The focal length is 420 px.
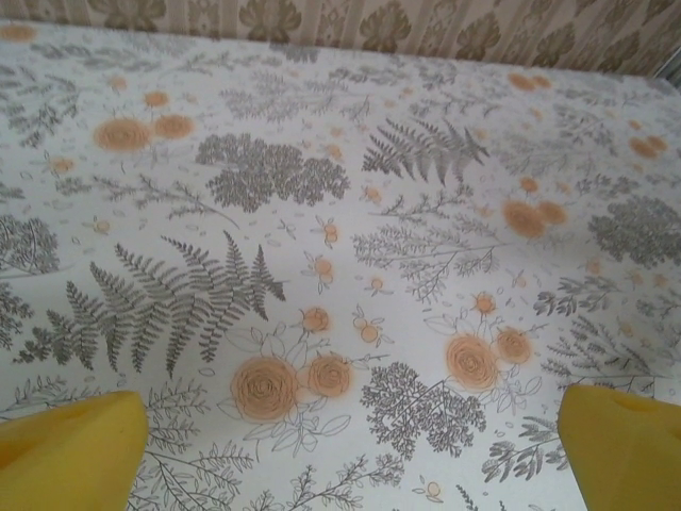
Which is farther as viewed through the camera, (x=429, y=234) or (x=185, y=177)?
(x=429, y=234)

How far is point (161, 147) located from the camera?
1.118ft

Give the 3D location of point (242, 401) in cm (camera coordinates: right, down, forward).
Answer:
(-6.1, 8.6, 24.5)

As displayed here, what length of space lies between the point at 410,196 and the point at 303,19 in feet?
0.83

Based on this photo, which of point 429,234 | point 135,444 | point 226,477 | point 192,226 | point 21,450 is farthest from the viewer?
point 429,234

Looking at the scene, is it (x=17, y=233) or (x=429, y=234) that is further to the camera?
(x=429, y=234)

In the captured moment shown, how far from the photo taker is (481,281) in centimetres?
34.4

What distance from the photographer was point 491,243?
373mm

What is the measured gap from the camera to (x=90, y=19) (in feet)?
1.33

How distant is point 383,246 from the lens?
33.9 centimetres

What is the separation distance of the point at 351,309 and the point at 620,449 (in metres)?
0.23

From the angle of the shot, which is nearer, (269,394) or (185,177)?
(269,394)

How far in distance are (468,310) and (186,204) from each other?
232 millimetres

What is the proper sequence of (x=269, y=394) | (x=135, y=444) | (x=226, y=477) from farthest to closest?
(x=269, y=394)
(x=226, y=477)
(x=135, y=444)

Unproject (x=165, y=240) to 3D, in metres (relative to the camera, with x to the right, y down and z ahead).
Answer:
(-0.127, -0.011, 0.293)

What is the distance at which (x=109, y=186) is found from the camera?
0.31 meters

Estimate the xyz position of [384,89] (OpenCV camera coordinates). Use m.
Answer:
(0.046, -0.189, 0.470)

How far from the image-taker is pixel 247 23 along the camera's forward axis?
451mm

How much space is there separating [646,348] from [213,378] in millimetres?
349

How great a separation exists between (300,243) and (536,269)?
0.21m

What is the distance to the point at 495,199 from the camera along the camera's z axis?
1.342 feet

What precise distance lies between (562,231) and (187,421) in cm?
36.9

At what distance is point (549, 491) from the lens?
26.0 cm
